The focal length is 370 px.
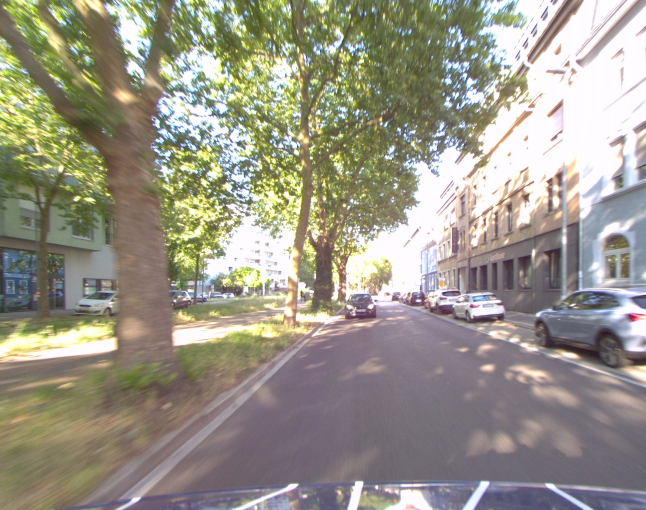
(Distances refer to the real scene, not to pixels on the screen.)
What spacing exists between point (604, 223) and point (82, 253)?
1280 inches

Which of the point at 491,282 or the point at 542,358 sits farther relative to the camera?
the point at 491,282

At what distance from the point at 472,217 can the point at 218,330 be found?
25138mm

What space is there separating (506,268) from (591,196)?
9988 mm

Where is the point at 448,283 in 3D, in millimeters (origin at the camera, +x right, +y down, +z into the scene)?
(14469, 3336, 40731)

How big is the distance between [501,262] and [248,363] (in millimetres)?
21696

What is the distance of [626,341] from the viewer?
624 cm

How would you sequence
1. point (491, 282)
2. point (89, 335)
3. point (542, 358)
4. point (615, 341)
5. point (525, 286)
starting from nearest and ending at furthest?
point (615, 341) < point (542, 358) < point (89, 335) < point (525, 286) < point (491, 282)

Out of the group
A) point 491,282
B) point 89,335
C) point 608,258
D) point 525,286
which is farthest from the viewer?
point 491,282

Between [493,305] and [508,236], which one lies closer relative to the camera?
[493,305]

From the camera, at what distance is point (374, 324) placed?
17.4 meters

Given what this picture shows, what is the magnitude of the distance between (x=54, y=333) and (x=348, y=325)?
439 inches

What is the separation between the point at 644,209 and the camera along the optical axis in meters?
11.7

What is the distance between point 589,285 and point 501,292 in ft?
32.2

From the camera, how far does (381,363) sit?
27.1 feet

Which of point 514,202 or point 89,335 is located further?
point 514,202

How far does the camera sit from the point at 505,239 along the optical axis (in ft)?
78.8

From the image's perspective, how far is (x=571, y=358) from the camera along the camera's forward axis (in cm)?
825

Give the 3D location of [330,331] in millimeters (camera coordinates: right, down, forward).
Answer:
(416, 3255, 15353)

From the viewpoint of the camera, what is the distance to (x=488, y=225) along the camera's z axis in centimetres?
2752

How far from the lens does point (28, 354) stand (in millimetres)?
8382

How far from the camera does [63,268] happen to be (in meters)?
27.5

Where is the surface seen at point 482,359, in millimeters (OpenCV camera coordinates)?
(3926, 2533, 8455)
